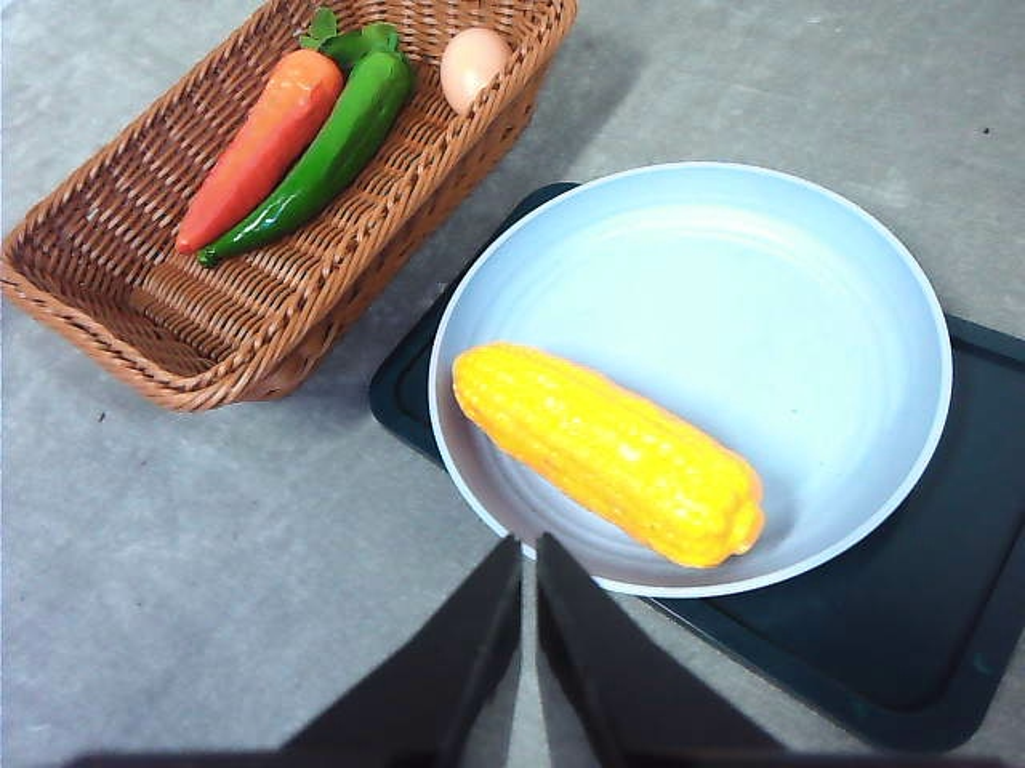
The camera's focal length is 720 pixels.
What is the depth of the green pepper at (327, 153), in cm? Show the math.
True span ≈ 13.7 cm
Endpoints: (248, 250), (404, 60)
Apparent span = √((404 - 248)² + (250 - 60)²) = 246 px
Depth = focal length · true span / apparent span = 720 · 13.7 / 246 = 40.1 cm
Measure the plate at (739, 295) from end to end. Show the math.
True span ≈ 19.3 cm
Endpoints: (430, 380), (950, 380)
Apparent span = 950 - 430 = 520 px
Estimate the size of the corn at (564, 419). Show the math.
True span ≈ 13.0 cm
Endpoints: (460, 355), (755, 539)
Apparent span = √((755 - 460)² + (539 - 355)²) = 348 px
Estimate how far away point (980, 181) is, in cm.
33.1
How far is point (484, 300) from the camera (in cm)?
32.6
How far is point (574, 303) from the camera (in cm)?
33.5
